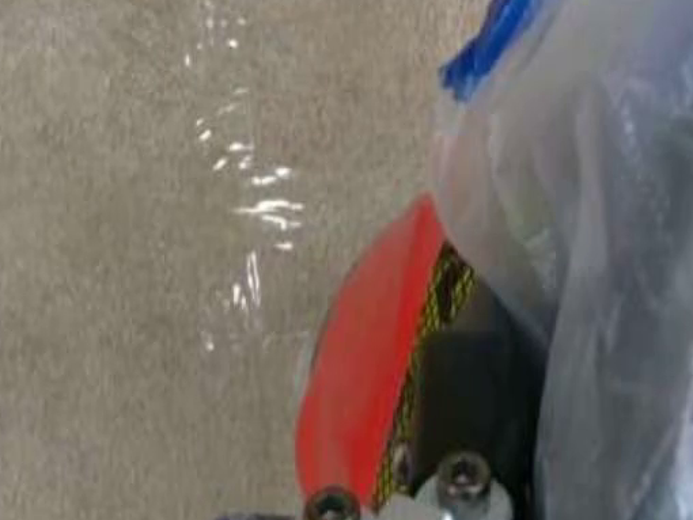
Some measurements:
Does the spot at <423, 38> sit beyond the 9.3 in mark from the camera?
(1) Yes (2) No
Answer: 1
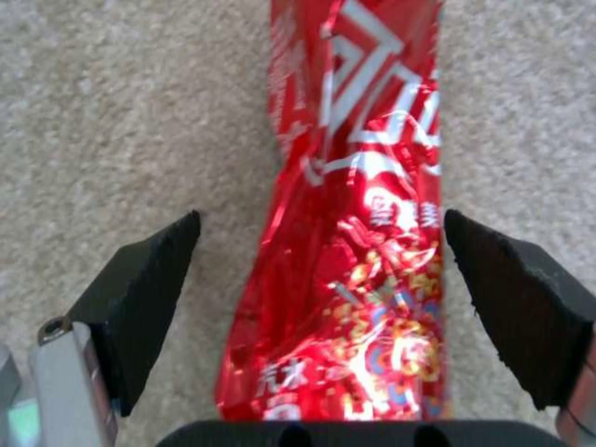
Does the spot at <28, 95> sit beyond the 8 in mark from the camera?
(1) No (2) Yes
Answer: 1
